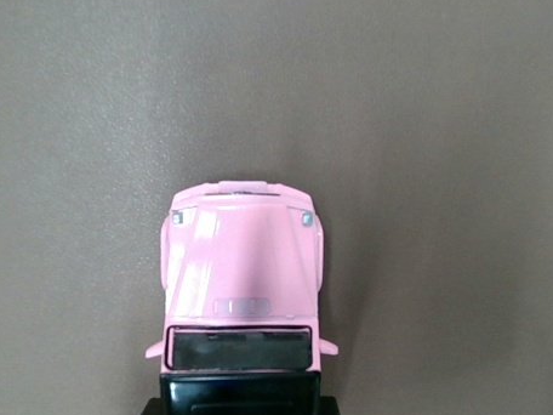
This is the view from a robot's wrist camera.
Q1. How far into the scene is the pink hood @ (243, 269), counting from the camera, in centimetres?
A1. Roughly 13.3 centimetres

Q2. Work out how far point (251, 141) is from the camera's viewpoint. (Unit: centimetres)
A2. Roughly 16.9 centimetres

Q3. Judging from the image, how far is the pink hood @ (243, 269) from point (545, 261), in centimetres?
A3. Roughly 12.0 centimetres

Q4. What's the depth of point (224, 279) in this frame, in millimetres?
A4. Roughly 132 millimetres

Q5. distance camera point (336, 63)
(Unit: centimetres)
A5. Roughly 17.0 centimetres

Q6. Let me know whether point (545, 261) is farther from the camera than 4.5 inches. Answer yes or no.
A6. Yes

